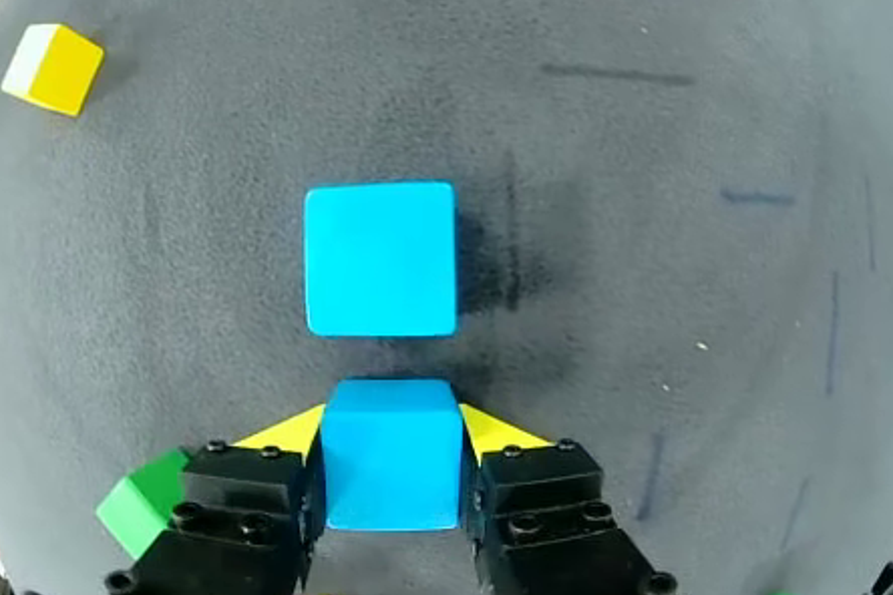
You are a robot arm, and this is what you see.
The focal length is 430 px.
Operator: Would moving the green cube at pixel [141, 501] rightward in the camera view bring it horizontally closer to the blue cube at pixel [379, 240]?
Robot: yes
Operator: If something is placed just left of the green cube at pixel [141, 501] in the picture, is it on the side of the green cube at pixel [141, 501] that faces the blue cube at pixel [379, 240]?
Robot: no
